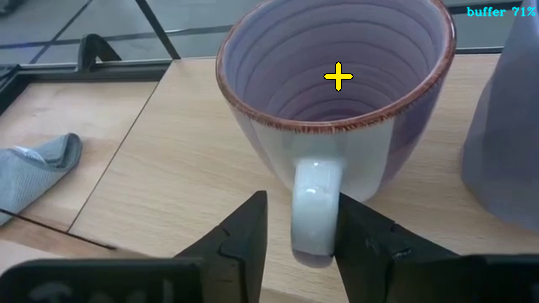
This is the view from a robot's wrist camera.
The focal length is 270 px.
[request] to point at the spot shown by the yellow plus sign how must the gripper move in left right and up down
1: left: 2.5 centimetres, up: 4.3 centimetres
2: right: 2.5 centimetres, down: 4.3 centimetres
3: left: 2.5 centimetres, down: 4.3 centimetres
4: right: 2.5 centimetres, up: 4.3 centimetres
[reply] 4: right: 2.5 centimetres, up: 4.3 centimetres
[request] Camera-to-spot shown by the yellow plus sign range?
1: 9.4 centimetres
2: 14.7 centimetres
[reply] 2: 14.7 centimetres
